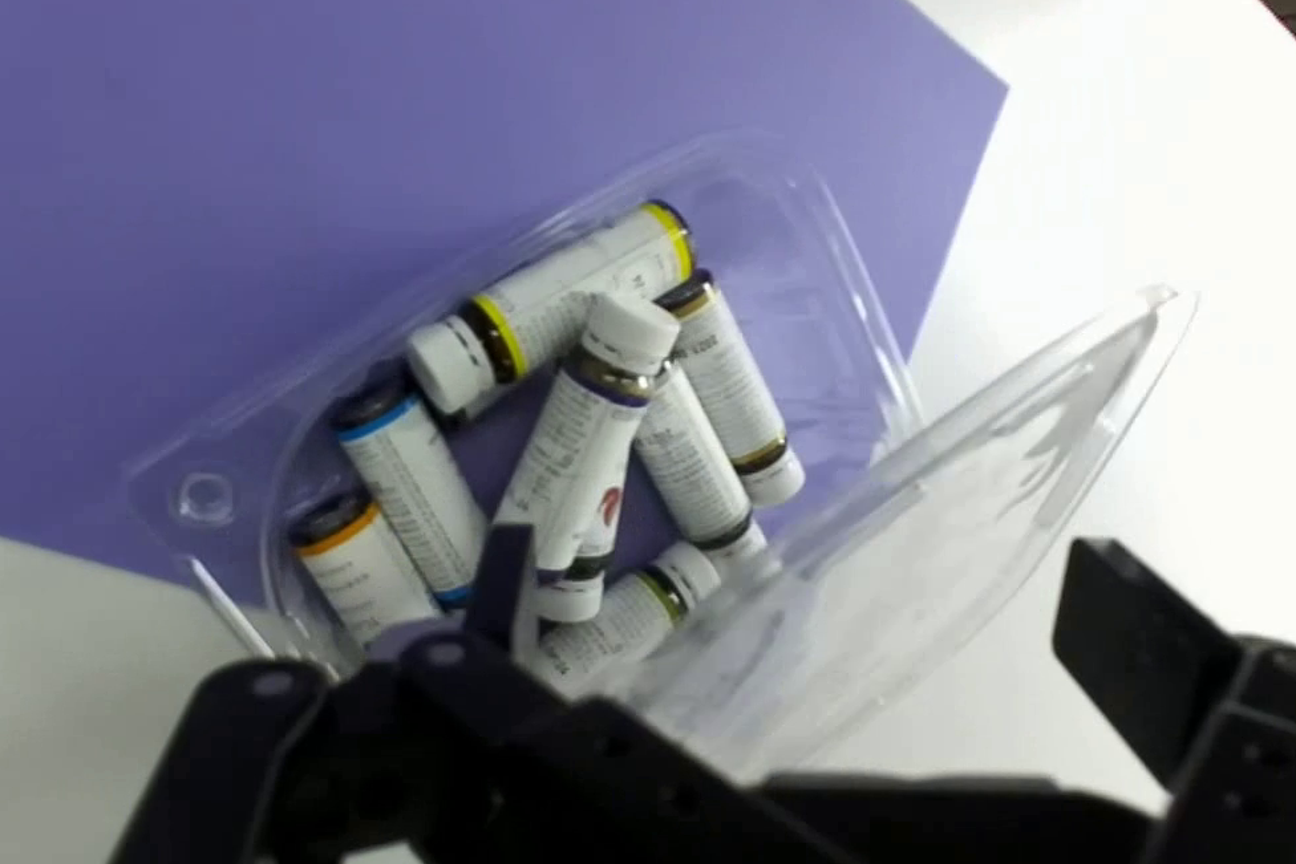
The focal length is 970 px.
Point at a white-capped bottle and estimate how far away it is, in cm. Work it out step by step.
Pixel: (511, 328)
Edge pixels: (419, 383), (684, 226)
Span in the image = √((684 - 419)² + (383 - 226)²) = 308 px
Real span ≈ 7.9 cm
Distance = focal length · real span / span in the image = 970 · 7.9 / 308 = 24.9 cm
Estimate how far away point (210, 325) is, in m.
0.25
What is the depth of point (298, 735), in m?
0.10
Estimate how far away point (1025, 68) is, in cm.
36.7
